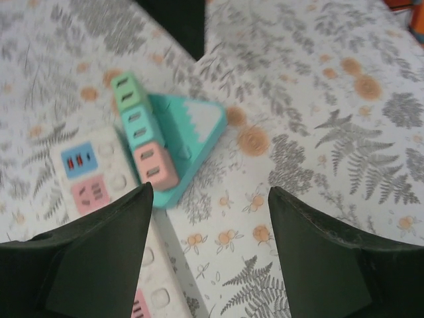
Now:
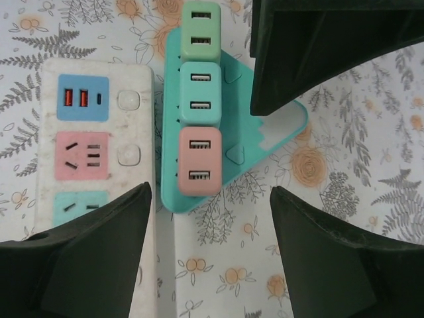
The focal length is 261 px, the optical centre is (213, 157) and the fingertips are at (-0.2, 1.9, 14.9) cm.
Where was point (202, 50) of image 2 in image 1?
[130, 101]
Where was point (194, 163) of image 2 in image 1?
[148, 167]
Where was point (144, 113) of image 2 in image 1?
[118, 153]
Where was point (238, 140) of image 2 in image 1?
[182, 143]
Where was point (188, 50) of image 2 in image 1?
[122, 105]
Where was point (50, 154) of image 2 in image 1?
[71, 201]
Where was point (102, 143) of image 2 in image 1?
[99, 181]
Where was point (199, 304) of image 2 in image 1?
[207, 265]
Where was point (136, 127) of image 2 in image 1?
[117, 163]
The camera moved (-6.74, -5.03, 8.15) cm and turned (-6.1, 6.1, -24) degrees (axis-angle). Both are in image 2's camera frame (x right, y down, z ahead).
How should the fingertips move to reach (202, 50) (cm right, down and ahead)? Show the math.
In image 1: (130, 101)
Lens distortion: small
With the camera's turn undone = (130, 101) rotated by (6.1, -6.1, 24) degrees = (134, 32)
Disparity in x = 134 − 202 = -68 px
Pixels from centre = 134 − 213 = -79 px
Depth = (focal length × move right − pixels from centre × move ahead) ÷ disparity = (261 × (-6.74) − (-79) × 8.15) ÷ (-68) = (-1759.14 − (-643.85)) ÷ (-68) = -1115.29 ÷ (-68) = 16.4 cm
Right of the camera = (x − centre x) × depth ÷ focal length = (202 − 213) × 16.4 ÷ 261 = -0.7 cm
Down from the camera = (y − centre y) × depth ÷ focal length = (50 − 157) × 16.4 ÷ 261 = -6.7 cm
Offset = (right, down, depth) − fingertips = (-0.7, -6.7, 16.4) − (-0.2, 1.9, 14.9) = (-0.5, -8.6, 1.5) cm
Between the fingers? no
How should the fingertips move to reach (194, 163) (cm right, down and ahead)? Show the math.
In image 1: (148, 167)
Lens distortion: small
With the camera's turn undone = (148, 167) rotated by (6.1, -6.1, 24) degrees = (125, 105)
Disparity in x = 125 − 194 = -69 px
Pixels from centre = 125 − 213 = -88 px
Depth = (focal length × move right − pixels from centre × move ahead) ÷ disparity = (261 × (-6.74) − (-88) × 8.15) ÷ (-69) = (-1759.14 − (-717.2)) ÷ (-69) = -1041.94 ÷ (-69) = 15.1 cm
Right of the camera = (x − centre x) × depth ÷ focal length = (194 − 213) × 15.1 ÷ 261 = -1.1 cm
Down from the camera = (y − centre y) × depth ÷ focal length = (163 − 157) × 15.1 ÷ 261 = 0.3 cm
Offset = (right, down, depth) − fingertips = (-1.1, 0.3, 15.1) − (-0.2, 1.9, 14.9) = (-0.9, -1.6, 0.2) cm
Between the fingers? maybe
